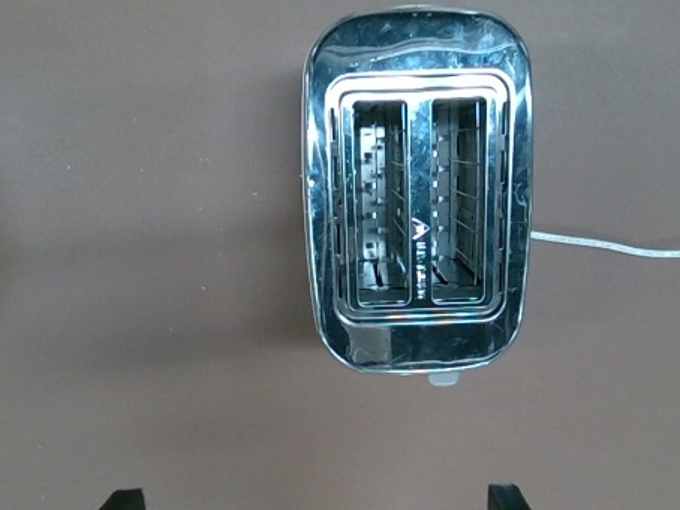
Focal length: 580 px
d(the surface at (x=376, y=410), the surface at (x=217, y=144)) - 12.5 in
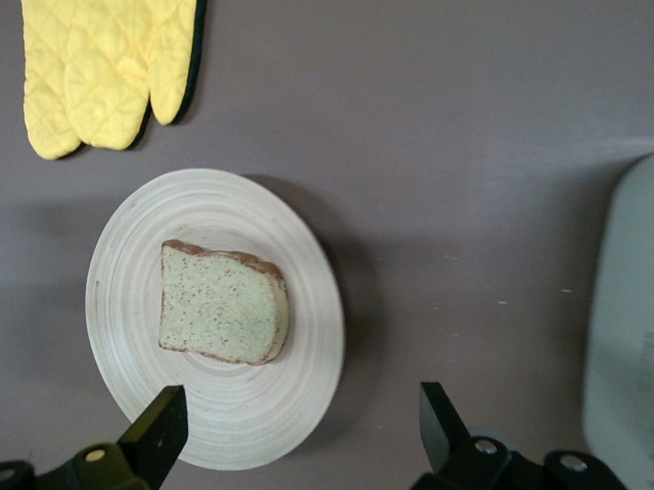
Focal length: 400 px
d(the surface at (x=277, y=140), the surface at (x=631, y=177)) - 11.7 in
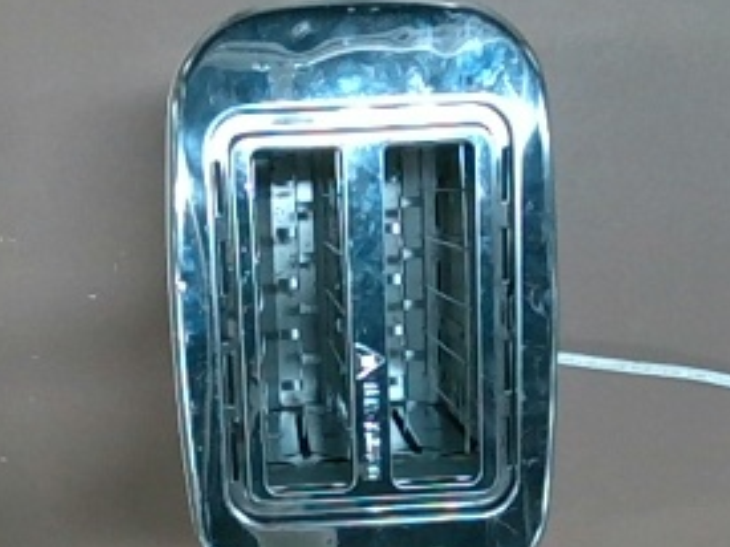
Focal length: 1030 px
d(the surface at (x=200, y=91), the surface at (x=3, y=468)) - 11.5 in
